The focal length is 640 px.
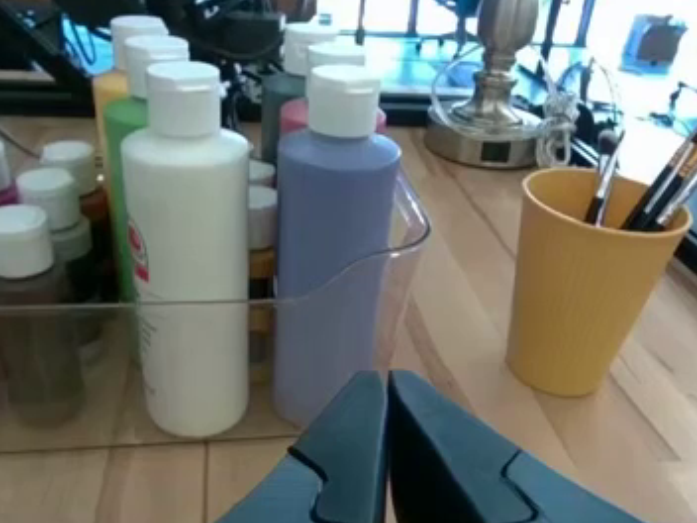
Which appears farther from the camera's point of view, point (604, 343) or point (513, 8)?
point (513, 8)

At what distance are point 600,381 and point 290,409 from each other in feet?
0.586

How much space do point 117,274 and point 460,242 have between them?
10.85 inches

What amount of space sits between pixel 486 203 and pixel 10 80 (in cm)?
54.4

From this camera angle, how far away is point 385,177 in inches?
9.87

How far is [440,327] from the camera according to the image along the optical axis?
1.314ft

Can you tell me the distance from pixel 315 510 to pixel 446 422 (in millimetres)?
28

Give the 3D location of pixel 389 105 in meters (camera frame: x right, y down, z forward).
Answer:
(0.048, -0.183, 0.766)

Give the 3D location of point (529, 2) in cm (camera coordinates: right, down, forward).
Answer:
(17.3, -24.6, 62.4)

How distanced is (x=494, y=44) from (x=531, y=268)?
1.274ft

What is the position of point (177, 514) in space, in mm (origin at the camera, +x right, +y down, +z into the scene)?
(-72, 106, 263)

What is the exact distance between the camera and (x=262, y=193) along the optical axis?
286mm

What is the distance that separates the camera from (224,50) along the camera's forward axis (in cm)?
51.8

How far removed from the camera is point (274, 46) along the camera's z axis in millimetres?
523

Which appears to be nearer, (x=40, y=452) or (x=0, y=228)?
(x=0, y=228)

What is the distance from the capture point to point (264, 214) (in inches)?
11.00

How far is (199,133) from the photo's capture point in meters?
0.234

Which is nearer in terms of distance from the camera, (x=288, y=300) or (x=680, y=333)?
(x=288, y=300)

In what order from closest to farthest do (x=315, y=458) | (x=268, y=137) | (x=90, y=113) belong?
(x=315, y=458) < (x=268, y=137) < (x=90, y=113)

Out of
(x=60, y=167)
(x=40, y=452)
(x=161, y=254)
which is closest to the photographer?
(x=161, y=254)

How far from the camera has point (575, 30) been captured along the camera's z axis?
4718mm

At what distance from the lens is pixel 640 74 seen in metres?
4.576

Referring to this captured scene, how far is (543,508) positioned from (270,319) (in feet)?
0.712
